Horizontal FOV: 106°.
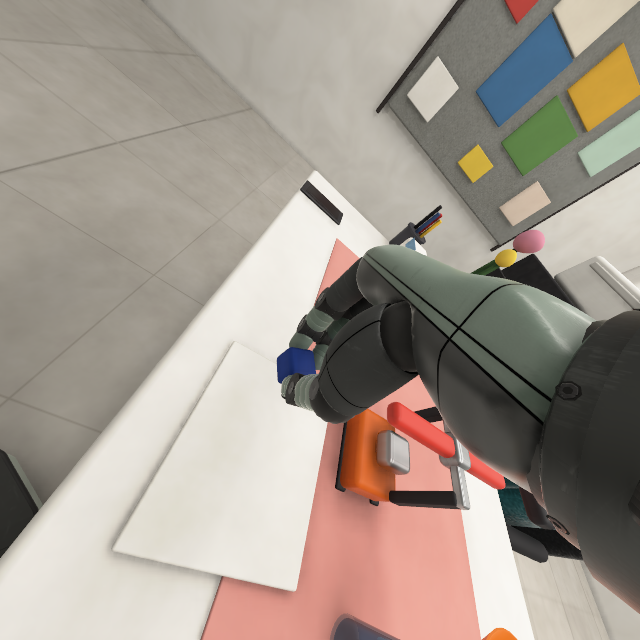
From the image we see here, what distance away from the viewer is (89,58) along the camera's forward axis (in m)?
1.45

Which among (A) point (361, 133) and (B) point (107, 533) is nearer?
(B) point (107, 533)

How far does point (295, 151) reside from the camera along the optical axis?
270.6cm

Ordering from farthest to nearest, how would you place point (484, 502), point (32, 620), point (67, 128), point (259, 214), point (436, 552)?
point (259, 214)
point (67, 128)
point (484, 502)
point (436, 552)
point (32, 620)

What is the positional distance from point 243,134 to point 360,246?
2.16m

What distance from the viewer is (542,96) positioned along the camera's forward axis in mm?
1992

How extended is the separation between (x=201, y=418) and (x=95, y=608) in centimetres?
14.2

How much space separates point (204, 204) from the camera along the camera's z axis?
1.48 m

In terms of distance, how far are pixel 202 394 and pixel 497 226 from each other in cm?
346.8

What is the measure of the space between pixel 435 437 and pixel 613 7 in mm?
3219

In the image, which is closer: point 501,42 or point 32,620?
point 32,620

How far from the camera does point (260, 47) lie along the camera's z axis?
219.7cm

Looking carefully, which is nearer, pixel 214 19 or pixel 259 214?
pixel 259 214

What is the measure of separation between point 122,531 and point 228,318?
238 millimetres

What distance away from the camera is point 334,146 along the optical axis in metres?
2.61

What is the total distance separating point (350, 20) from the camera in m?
1.98

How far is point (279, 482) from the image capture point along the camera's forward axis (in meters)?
0.28

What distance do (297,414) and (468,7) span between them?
302.2 centimetres

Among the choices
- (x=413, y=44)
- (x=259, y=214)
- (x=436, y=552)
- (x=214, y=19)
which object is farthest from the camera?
(x=214, y=19)

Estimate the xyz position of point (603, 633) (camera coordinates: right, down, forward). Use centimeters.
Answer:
(240.0, 265.4, 204.3)

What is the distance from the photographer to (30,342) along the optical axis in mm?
754

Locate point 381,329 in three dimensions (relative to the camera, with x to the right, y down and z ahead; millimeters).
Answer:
(24, 4, 94)

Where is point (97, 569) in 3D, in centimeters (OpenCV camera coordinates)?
(-17.2, 19.2, 18.6)
